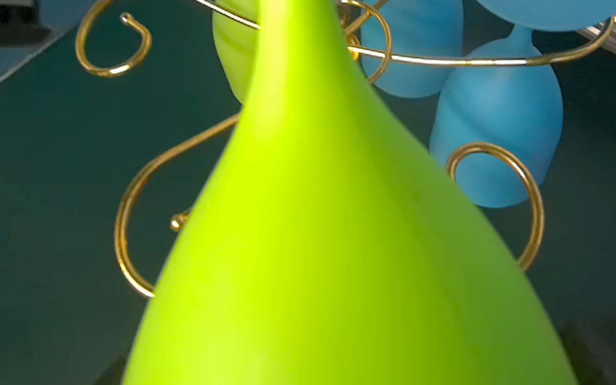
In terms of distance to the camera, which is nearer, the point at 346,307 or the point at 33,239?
the point at 346,307

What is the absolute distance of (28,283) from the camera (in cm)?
57.1

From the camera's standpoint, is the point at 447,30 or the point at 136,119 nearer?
the point at 447,30

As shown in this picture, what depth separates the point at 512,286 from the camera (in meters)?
0.072

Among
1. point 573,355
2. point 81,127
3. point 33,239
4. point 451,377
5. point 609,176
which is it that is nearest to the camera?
point 451,377

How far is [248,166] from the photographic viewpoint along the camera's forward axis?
0.072 meters

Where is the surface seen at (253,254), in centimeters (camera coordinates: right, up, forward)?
(-0.7, -0.7, 6.8)

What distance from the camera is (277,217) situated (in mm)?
68

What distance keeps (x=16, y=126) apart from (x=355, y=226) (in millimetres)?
700

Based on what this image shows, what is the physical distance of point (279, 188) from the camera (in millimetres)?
69

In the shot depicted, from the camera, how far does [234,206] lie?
0.235 feet

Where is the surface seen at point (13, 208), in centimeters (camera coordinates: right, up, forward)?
(-33.6, -0.9, 60.6)

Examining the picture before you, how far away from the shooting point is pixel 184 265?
0.075m

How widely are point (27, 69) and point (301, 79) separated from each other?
74.2 centimetres

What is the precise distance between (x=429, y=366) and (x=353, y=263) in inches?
0.57

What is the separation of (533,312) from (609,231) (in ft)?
1.606

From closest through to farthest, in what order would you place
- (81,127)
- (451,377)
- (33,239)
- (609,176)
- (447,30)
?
1. (451,377)
2. (447,30)
3. (609,176)
4. (33,239)
5. (81,127)

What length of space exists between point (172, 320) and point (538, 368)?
50 mm

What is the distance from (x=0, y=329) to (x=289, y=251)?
23.27 inches

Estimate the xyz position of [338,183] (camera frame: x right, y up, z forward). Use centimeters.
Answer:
(0.4, 0.2, 6.8)

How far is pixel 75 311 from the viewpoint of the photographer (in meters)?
0.551

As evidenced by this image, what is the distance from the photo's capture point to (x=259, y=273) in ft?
0.220

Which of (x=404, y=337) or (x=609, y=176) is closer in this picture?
(x=404, y=337)
